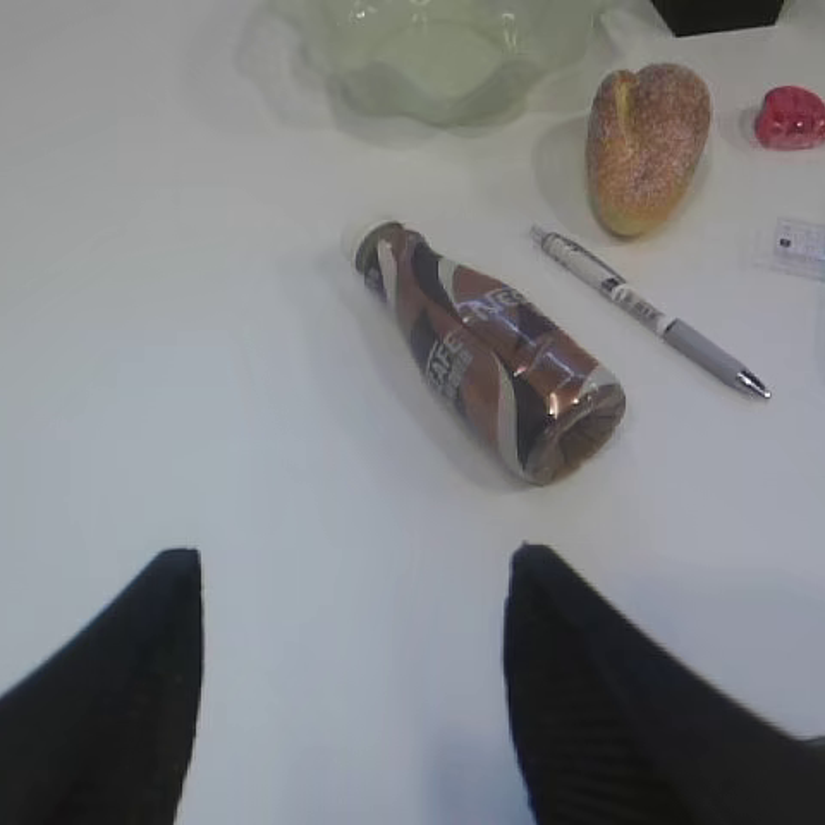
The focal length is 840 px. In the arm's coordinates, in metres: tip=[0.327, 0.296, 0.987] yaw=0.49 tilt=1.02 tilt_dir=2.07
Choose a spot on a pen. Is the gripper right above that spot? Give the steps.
Pen: pixel (561, 248)
Going straight down, the gripper lands: below the picture
Error right in the picture ≈ 0.112 m
Error up in the picture ≈ 0.285 m
Picture right, in the arm's axes = (cos(yaw), sin(yaw)) = (cos(0.49), sin(0.49)) = (0.882, 0.471)
Picture up, in the arm's axes = (-sin(yaw), cos(yaw)) = (-0.471, 0.882)
Move = error right × picture right + error up × picture up = 0.112 × (0.882, 0.471) + 0.285 × (-0.471, 0.882) = (-0.035, 0.304) m
New position = tip + move = (0.327, 0.296) + (-0.035, 0.304) = (0.292, 0.600) m
Length of the move = √((-0.035)² + 0.304²) = 0.306 m
Lined up (within 0.02 m)? 0.306 ≥ 0.02, so no
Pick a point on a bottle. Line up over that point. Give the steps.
Bottle: pixel (514, 377)
Going straight down, the gripper lands: below the picture
Error right in the picture ≈ 0.067 m
Error up in the picture ≈ 0.165 m
Picture right, in the arm's axes = (cos(yaw), sin(yaw)) = (cos(0.49), sin(0.49)) = (0.882, 0.471)
Picture up, in the arm's axes = (-sin(yaw), cos(yaw)) = (-0.471, 0.882)
Move = error right × picture right + error up × picture up = 0.067 × (0.882, 0.471) + 0.165 × (-0.471, 0.882) = (-0.019, 0.177) m
New position = tip + move = (0.327, 0.296) + (-0.019, 0.177) = (0.308, 0.473) m
Length of the move = √((-0.019)² + 0.177²) = 0.178 m
Already lined up (within 0.02 m)? 0.178 ≥ 0.02, so no
